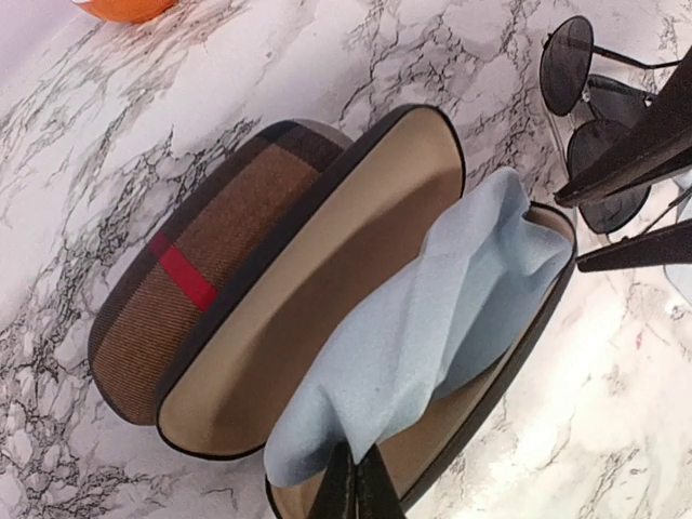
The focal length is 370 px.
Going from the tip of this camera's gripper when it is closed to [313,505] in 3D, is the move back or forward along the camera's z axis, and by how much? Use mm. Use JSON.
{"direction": "back", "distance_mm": 29}

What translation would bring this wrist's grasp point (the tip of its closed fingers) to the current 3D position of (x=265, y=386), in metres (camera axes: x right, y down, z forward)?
(-0.032, -0.011, 0.031)

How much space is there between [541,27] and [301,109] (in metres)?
0.192

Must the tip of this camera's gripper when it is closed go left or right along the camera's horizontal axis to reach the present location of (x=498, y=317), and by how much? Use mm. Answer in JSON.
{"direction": "right", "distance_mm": 46}

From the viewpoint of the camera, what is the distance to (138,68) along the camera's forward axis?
216 mm

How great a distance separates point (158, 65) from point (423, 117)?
0.213m

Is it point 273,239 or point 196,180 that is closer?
point 273,239

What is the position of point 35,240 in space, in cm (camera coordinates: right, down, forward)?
(-21.5, -1.8, 18.3)

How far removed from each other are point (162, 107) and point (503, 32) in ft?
0.775

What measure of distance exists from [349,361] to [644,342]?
0.548ft

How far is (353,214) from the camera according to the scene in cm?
12.0

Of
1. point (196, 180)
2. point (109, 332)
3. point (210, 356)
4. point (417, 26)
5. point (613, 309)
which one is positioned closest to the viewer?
point (210, 356)

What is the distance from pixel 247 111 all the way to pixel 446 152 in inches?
4.83

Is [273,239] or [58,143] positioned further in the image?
[58,143]

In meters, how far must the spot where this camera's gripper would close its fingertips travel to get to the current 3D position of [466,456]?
0.075

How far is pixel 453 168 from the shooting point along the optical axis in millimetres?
142

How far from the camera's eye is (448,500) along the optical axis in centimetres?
13.6

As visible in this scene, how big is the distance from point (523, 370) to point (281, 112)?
18.3 cm

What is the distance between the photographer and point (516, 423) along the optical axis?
143mm

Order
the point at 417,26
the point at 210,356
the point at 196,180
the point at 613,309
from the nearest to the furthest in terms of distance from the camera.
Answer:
the point at 210,356
the point at 613,309
the point at 196,180
the point at 417,26

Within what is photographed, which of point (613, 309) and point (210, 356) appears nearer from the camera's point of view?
point (210, 356)

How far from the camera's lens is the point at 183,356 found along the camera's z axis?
10.4cm

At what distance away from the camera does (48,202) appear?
0.622ft

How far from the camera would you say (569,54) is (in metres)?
0.162

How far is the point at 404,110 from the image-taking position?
118 millimetres

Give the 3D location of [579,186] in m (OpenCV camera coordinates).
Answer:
(0.062, -0.022, 0.085)

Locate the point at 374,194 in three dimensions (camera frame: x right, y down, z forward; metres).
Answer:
(0.007, -0.025, 0.122)
